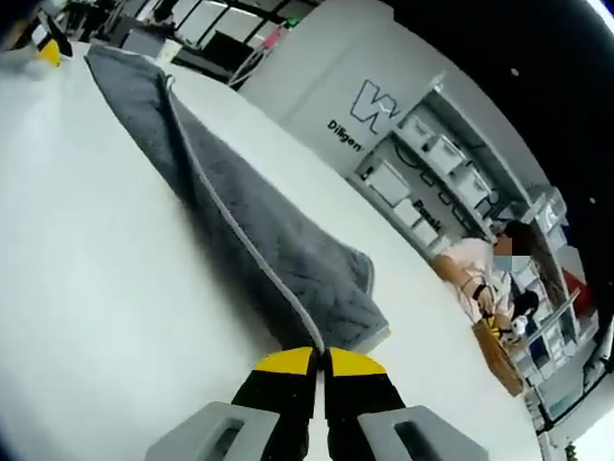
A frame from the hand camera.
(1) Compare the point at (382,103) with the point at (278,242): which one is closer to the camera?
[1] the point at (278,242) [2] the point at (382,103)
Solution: [1] the point at (278,242)
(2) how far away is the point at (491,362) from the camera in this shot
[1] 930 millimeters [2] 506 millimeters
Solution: [2] 506 millimeters
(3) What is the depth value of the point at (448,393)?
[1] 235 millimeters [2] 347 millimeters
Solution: [1] 235 millimeters
